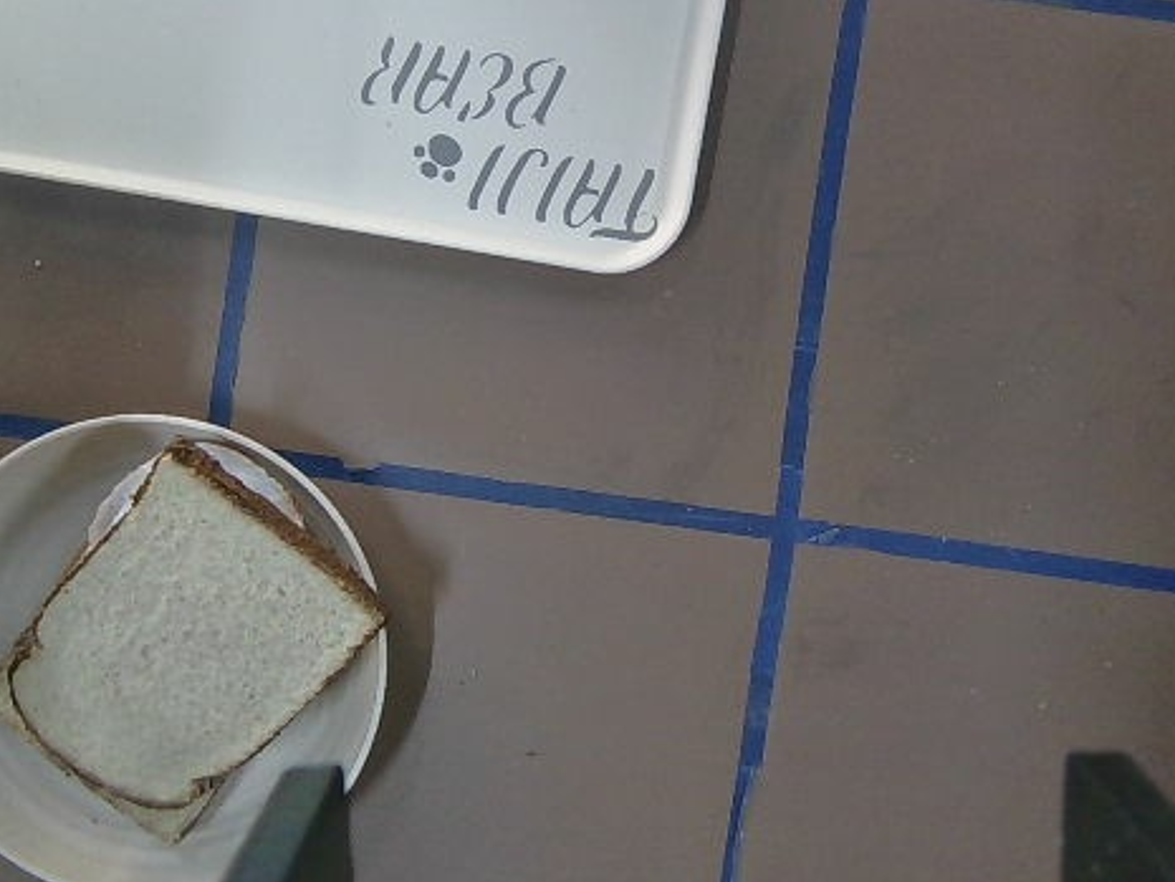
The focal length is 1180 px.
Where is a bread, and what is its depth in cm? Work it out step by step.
Pixel: (193, 628)
Opposite edges: (77, 561), (281, 727)
Size in pixels = sqrt((281 - 77)**2 + (727 - 561)**2) = 263 px
True size ~ 10.3 cm
Distance from the camera = focal length * true size / size in pixels = 1180 * 10.3 / 263 = 46.2 cm
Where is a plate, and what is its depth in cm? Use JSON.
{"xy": [13, 531], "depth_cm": 49.5}
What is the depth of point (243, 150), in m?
0.500
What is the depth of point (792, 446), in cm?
50.0
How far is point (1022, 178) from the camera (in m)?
0.497
